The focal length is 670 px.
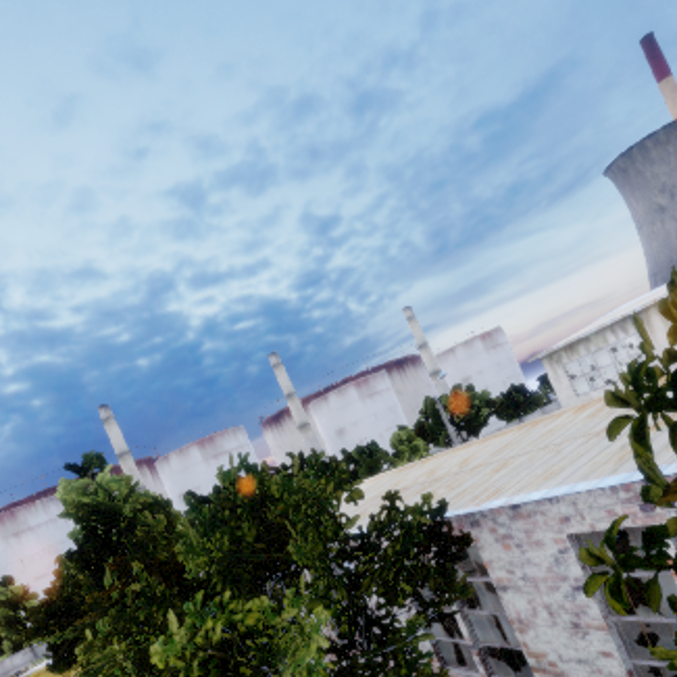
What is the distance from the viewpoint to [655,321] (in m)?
33.8

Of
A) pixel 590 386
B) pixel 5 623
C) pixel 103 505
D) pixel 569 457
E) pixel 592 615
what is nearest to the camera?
pixel 592 615

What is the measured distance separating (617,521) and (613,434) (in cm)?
26

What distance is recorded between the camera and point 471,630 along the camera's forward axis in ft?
46.2

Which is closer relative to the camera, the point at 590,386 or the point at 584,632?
the point at 584,632

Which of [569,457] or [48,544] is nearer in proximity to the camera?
[569,457]

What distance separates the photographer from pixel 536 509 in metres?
11.2

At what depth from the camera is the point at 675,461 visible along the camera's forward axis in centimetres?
887

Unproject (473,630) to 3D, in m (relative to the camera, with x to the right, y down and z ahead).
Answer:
(3.06, 6.63, 14.05)

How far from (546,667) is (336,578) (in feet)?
20.4

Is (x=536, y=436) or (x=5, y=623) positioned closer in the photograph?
(x=536, y=436)

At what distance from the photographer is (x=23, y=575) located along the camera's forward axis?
237ft

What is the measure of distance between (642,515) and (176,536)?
14.7m

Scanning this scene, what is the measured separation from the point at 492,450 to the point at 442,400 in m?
52.2

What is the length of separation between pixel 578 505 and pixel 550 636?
3.18 metres

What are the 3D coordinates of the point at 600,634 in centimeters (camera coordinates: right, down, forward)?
(445, 506, 1056)

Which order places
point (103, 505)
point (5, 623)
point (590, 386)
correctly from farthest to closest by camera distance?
point (5, 623)
point (590, 386)
point (103, 505)

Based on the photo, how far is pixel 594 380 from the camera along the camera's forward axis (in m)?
41.8

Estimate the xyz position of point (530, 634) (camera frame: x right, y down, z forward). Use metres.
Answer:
(3.75, 5.83, 12.17)

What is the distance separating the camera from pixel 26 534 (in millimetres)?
73702

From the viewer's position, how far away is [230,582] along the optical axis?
9.16 metres

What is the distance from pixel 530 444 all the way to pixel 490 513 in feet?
13.3

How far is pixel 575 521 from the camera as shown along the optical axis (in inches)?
412
